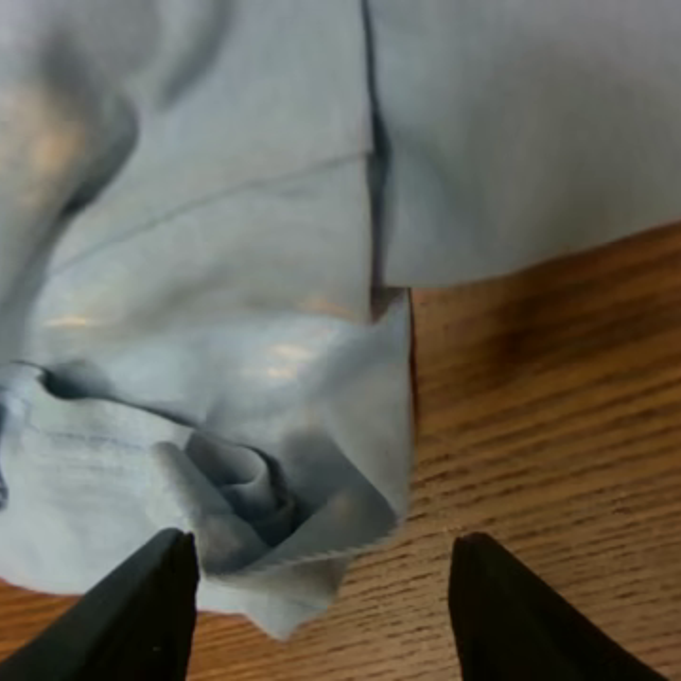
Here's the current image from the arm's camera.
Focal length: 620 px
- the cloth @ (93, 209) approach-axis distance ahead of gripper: 1.5 in
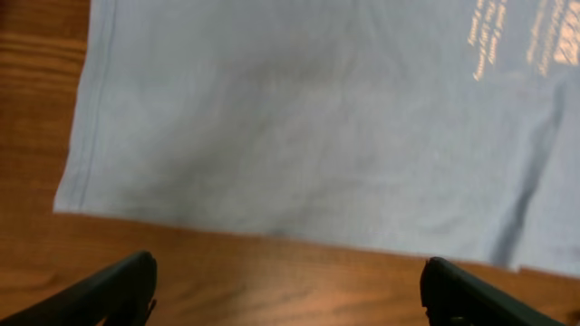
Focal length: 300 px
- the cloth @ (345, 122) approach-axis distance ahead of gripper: 5.0 in
